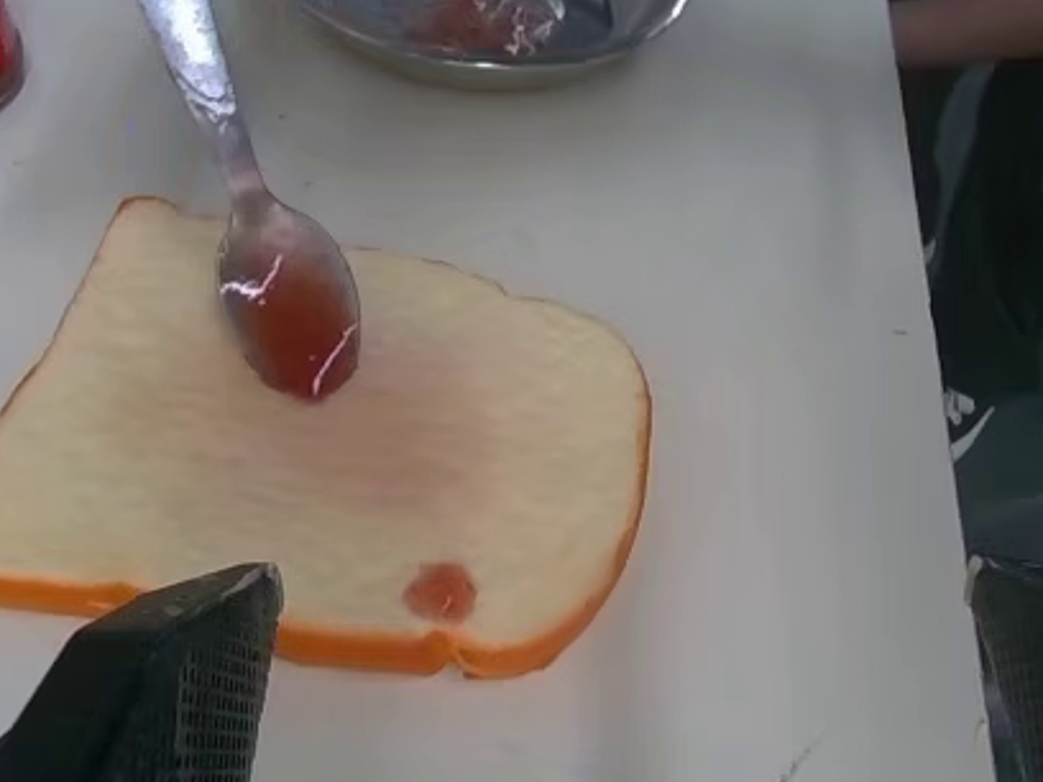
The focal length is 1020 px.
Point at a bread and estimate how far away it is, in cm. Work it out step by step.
Pixel: (469, 474)
Edge pixels: (14, 392), (640, 505)
Apparent size = √((640 - 14)² + (505 - 392)²) = 636 px
Actual size ≈ 13.4 cm
Distance from the camera = focal length · actual size / apparent size = 1020 · 13.4 / 636 = 21.5 cm
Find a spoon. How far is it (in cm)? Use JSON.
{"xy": [285, 282], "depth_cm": 20.5}
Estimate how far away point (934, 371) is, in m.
0.265
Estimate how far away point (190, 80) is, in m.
0.185
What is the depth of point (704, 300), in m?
0.268
